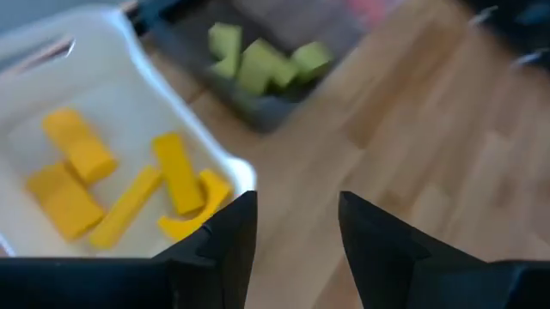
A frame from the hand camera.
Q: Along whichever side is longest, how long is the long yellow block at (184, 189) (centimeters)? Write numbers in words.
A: Seven centimetres.
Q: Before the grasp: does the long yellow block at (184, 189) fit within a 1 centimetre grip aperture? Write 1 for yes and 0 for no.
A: 0
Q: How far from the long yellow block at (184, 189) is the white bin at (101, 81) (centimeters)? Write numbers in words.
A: Fourteen centimetres.
